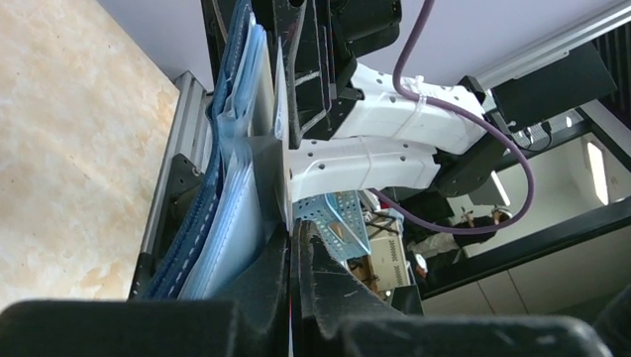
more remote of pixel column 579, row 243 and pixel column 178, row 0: Pixel column 579, row 243.
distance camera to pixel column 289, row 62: 0.204 m.
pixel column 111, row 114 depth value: 0.501 m.
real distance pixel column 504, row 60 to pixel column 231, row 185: 0.795 m.
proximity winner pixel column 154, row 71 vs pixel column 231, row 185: Pixel column 231, row 185.
